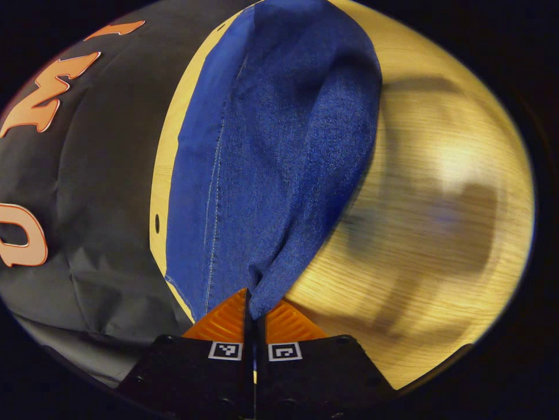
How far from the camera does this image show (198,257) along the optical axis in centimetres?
22.3

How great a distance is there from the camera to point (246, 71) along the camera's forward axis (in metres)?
0.139

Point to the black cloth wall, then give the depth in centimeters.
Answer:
[103, 204], 43.2 centimeters

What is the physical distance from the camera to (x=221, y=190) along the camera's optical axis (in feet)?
0.577

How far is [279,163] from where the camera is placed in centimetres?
12.3

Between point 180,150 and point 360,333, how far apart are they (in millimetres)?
354

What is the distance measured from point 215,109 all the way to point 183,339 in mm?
252

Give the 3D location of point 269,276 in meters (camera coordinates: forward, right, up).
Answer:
(0.115, -0.006, -0.049)

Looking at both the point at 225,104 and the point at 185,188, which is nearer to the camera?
the point at 225,104

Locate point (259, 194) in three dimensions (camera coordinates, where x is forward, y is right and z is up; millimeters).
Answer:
(138, -15, 13)

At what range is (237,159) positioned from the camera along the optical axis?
0.520ft

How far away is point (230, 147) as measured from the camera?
6.57 inches

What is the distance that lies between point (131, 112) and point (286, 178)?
743mm

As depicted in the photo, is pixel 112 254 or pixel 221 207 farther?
pixel 112 254

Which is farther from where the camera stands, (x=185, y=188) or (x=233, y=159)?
(x=185, y=188)

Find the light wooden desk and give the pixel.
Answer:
[430,192]

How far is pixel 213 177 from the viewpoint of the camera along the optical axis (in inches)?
7.40

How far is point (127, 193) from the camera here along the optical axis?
0.506 meters

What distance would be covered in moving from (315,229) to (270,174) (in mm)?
55
